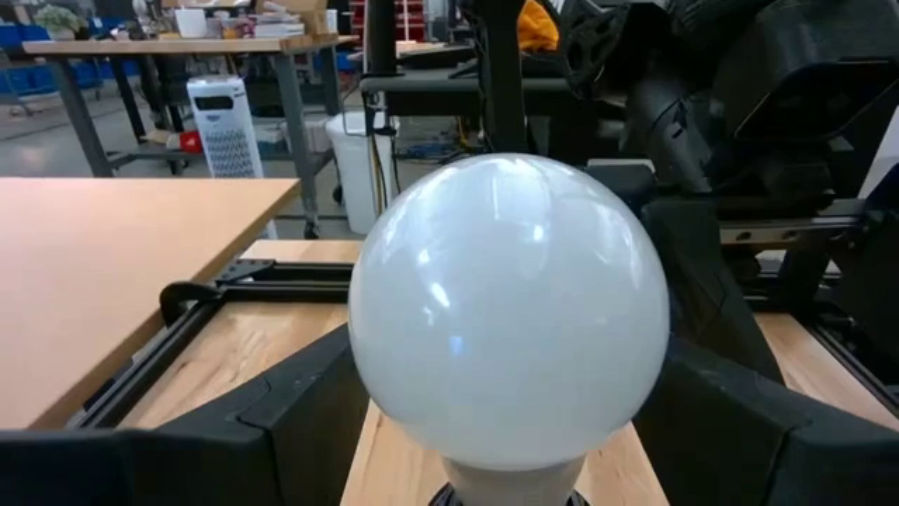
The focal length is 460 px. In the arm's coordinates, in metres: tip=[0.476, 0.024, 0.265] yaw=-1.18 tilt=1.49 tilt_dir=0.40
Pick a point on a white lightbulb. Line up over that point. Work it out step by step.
White lightbulb: at (506, 309)
Spot straight below the gripper: below the image
Offset right in the image ≈ -0.002 m
Offset up in the image ≈ -0.037 m, ignoring height (the point only appears above the landing spot because of the viewpoint)
Image right, in the arm's axes = (cos(yaw), sin(yaw)) = (cos(-1.18), sin(-1.18)) = (0.381, -0.925)
Image up, in the arm's axes = (-sin(yaw), cos(yaw)) = (0.925, 0.381)
Move = offset right * image right + offset up * image up = -0.002 * (0.381, -0.925) + (-0.037) * (0.925, 0.381) = (-0.035, -0.012) m
Target = tip + move = (0.476, 0.024) + (-0.035, -0.012) = (0.441, 0.012) m
Length of the move = sqrt((-0.035)^2 + (-0.012)^2) = 0.037 m
Already lined up (within 0.02 m)? 0.037 >= 0.02, so no
